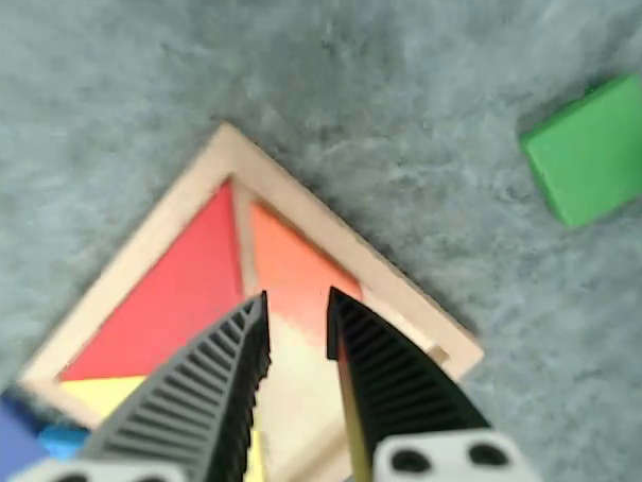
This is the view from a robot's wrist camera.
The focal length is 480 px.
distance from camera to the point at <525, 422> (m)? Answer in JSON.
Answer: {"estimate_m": 0.195}
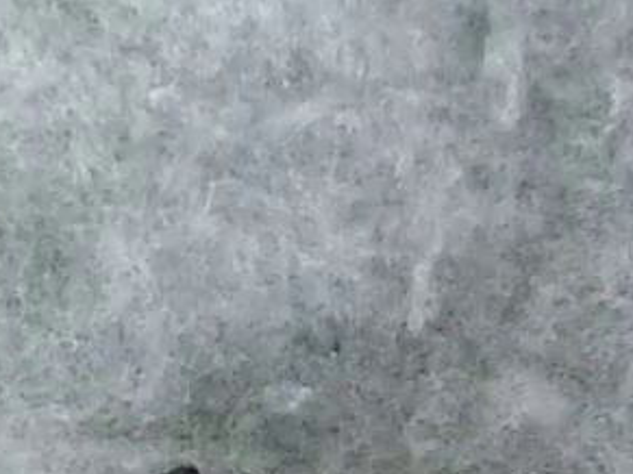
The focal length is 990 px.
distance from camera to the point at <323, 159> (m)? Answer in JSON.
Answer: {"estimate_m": 0.145}
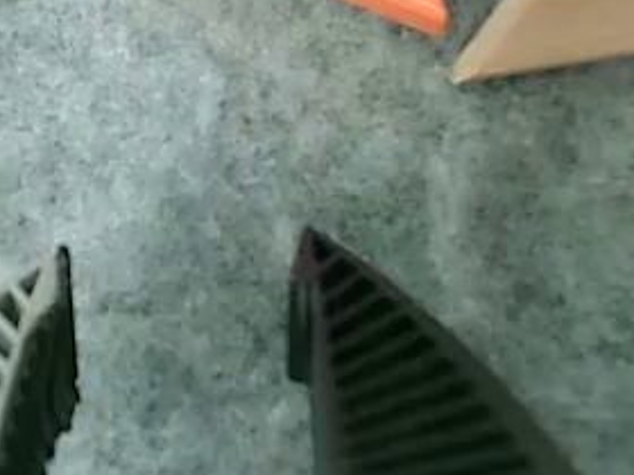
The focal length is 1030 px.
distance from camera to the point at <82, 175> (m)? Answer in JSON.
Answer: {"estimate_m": 0.143}
